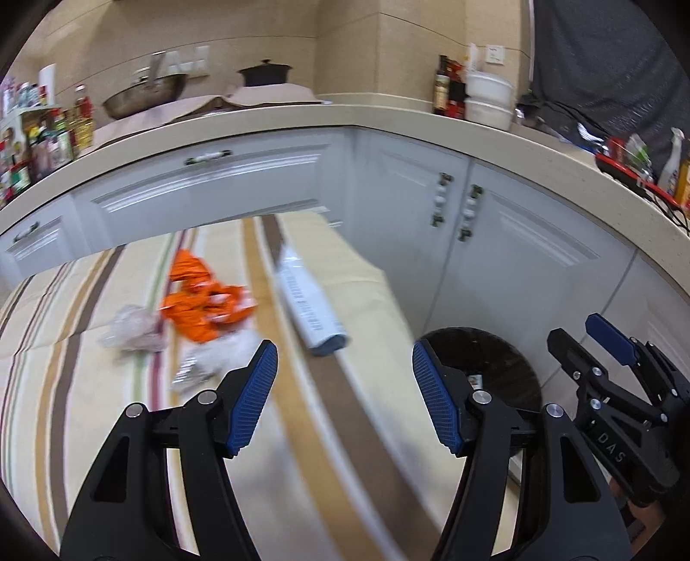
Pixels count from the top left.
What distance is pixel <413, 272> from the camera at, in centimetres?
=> Close to 67 cm.
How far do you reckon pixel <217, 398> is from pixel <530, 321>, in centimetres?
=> ~50 cm
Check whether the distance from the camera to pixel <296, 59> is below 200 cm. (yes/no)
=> Yes.
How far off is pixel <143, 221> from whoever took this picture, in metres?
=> Maybe 0.51 m.
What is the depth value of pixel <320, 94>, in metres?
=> I'd estimate 0.96 m.
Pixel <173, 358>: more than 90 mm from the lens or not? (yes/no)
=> Yes.
